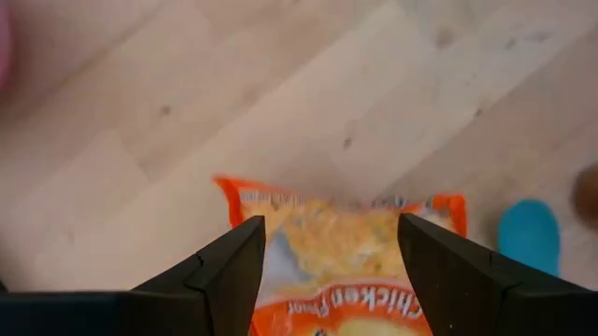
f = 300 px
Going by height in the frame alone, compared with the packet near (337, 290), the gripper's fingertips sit higher.
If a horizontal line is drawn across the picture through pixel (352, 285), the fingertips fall above it.
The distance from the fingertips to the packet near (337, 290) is 44 millimeters.
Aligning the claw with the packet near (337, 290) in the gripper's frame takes 6 millimeters right and 41 millimeters down.
